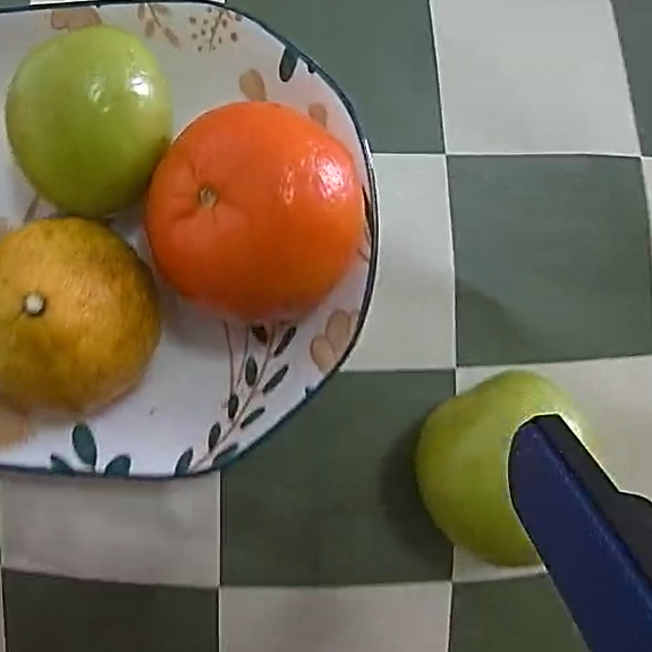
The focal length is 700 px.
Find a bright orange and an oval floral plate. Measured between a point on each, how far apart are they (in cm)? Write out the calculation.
Bright orange: at (255, 223), depth ≈ 18.0 cm
Oval floral plate: at (202, 445), depth ≈ 20.1 cm
Gap across the image ≈ 6.7 cm
Depth gap = 20.1 - 18.0 = 2.1 cm
Distance = √(gap across the image² + depth gap²) = √(6.7² + 2.1²) = 7.0 cm
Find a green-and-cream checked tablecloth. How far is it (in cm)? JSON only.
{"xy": [565, 48], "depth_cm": 24.4}
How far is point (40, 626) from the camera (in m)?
0.213
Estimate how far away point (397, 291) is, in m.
0.230
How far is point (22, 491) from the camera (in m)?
0.224
